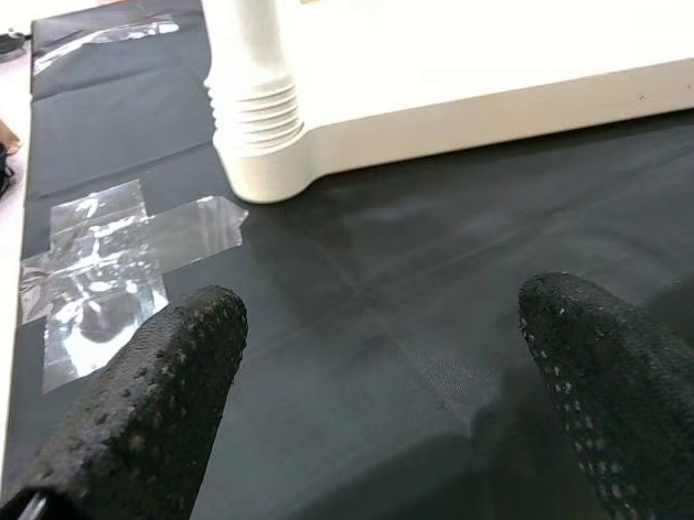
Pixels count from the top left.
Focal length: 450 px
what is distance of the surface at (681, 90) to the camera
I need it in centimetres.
It's 26.2 centimetres away.

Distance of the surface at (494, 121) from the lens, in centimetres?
I'd estimate 25.6 centimetres.

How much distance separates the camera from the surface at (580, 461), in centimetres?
It's about 8.0 centimetres away.

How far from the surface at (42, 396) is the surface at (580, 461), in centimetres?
Close to 20.1 centimetres.

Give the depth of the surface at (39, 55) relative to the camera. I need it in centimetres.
Roughly 50.5 centimetres from the viewpoint.

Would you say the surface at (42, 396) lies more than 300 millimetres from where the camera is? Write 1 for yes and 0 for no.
0

